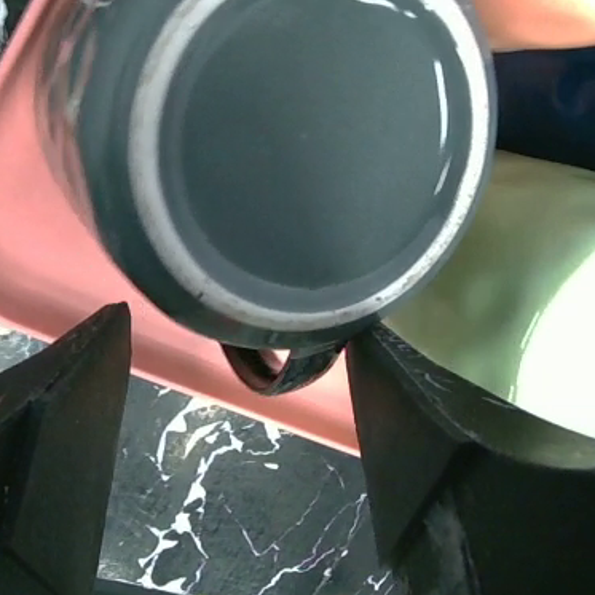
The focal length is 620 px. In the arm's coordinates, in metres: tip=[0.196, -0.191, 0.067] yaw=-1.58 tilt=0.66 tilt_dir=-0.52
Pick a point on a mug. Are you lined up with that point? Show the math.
Mug: at (268, 80)
Spot straight below the gripper: (239, 325)
Offset right in the image ≈ -0.007 m (measured parallel to the ground, though from here the point appears right of the landing spot)
Offset up in the image ≈ 0.058 m
Image right, in the arm's axes = (cos(yaw), sin(yaw)) = (cos(-1.58), sin(-1.58)) = (-0.009, -1.000)
Image up, in the arm's axes = (-sin(yaw), cos(yaw)) = (1.000, -0.009)
Move = offset right × image right + offset up × image up = -0.007 × (-0.009, -1.000) + 0.058 × (1.000, -0.009) = (0.058, 0.006) m
New position = tip + move = (0.196, -0.191) + (0.058, 0.006) = (0.254, -0.185) m
Length of the move = √(0.058² + 0.006²) = 0.058 m
Lined up (within 0.02 m)? 0.058 ≥ 0.02, so no
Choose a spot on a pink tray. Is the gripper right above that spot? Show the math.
Pink tray: at (19, 256)
Spot straight below the gripper: (239, 325)
Offset right in the image ≈ -0.048 m
Offset up in the image ≈ 0.006 m
Image right, in the arm's axes = (cos(yaw), sin(yaw)) = (cos(-1.58), sin(-1.58)) = (-0.009, -1.000)
Image up, in the arm's axes = (-sin(yaw), cos(yaw)) = (1.000, -0.009)
Move = offset right × image right + offset up × image up = -0.048 × (-0.009, -1.000) + 0.006 × (1.000, -0.009) = (0.006, 0.048) m
New position = tip + move = (0.196, -0.191) + (0.006, 0.048) = (0.202, -0.143) m
Length of the move = √(0.006² + 0.048²) = 0.048 m
Lined up (within 0.02 m)? 0.048 ≥ 0.02, so no
